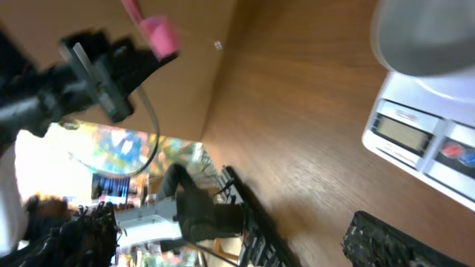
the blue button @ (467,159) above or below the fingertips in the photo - above
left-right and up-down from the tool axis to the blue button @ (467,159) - right: 19.4 cm, down: 3.2 cm
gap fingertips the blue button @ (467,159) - 22.2 cm
